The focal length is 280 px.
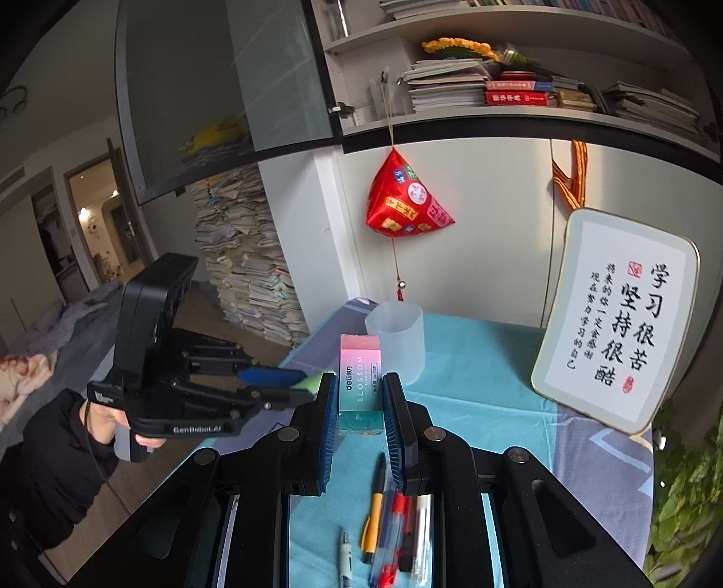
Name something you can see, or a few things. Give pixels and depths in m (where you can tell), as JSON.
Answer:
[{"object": "framed calligraphy board", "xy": [619, 326]}, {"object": "plant", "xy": [687, 489]}, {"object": "cup", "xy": [398, 337], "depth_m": 0.331}, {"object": "pink-and-teal boxed eraser", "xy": [360, 385], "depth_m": 0.120}, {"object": "red hanging ornament", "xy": [405, 204], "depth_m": 0.514}]

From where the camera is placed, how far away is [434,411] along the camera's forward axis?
1.068 feet

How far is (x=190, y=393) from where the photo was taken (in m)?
0.161

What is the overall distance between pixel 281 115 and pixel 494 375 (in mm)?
652

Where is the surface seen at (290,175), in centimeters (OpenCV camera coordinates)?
(-18.7, -36.4, 68.5)

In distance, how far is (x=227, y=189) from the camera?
1.019 meters

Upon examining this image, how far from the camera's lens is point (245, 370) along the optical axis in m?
0.218

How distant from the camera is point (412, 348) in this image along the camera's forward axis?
0.348m

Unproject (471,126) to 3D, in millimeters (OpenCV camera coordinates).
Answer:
(235, -382, 459)

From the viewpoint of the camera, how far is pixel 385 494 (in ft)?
0.794

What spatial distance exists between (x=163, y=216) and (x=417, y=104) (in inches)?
114.93

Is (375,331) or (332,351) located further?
(332,351)

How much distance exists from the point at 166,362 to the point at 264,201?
87.3 centimetres

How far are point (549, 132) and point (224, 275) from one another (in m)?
1.569

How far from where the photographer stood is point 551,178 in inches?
16.25

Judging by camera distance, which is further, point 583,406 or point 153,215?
point 153,215

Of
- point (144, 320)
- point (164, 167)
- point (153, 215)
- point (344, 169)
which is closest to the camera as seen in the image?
point (144, 320)

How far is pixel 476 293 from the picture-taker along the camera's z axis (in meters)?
0.656
